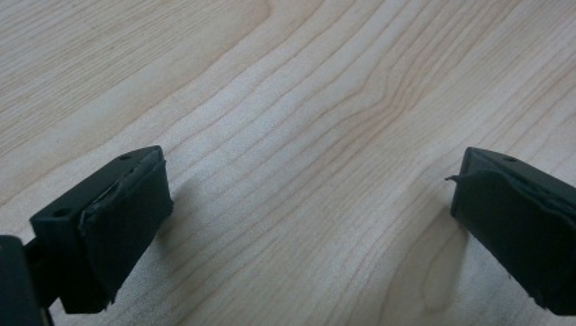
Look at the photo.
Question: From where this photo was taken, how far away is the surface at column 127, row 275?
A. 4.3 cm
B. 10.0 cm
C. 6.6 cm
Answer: C

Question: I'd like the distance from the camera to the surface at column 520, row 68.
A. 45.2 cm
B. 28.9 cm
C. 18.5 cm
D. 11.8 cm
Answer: D

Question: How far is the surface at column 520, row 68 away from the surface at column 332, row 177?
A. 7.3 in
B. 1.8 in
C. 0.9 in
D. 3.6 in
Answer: D

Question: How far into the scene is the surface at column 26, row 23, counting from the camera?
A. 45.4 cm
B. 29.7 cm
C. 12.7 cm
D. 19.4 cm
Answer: C

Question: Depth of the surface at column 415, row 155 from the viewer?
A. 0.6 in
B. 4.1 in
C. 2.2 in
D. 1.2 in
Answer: B

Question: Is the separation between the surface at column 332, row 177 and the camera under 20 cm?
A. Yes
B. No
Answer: A

